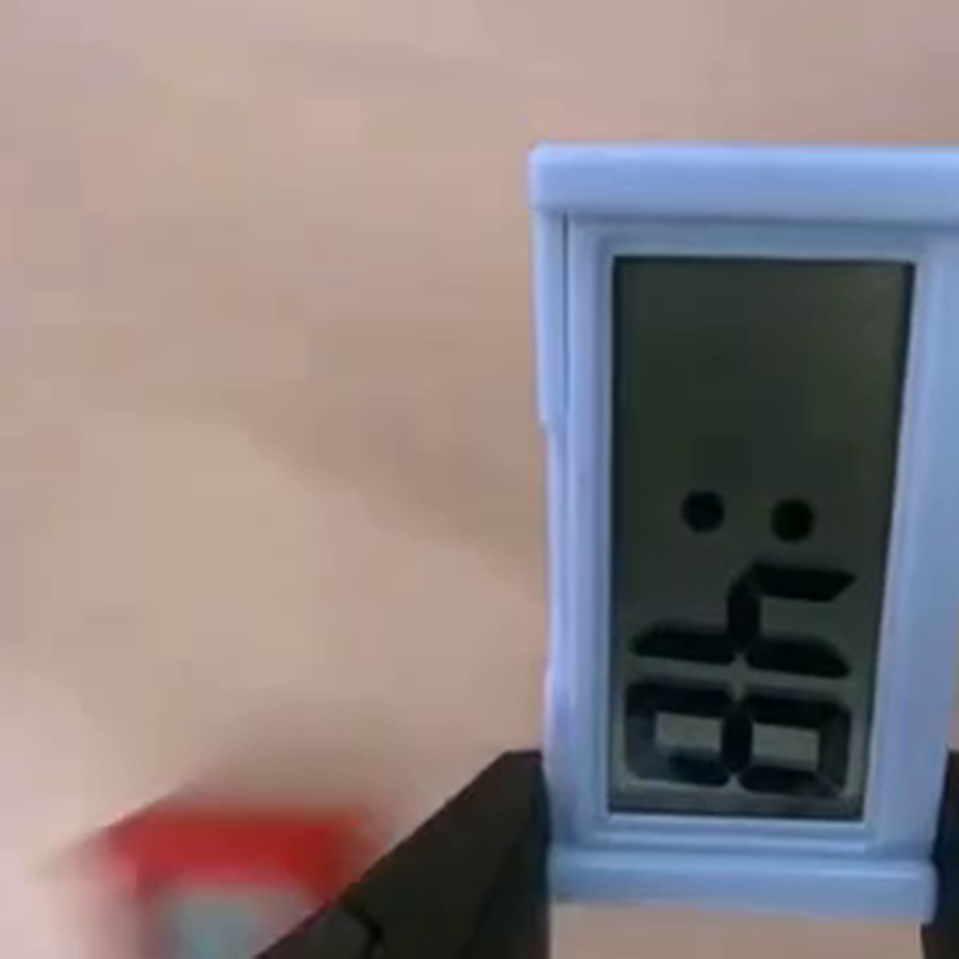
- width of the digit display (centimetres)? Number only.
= 2.1
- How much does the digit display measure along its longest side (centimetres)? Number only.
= 4.4
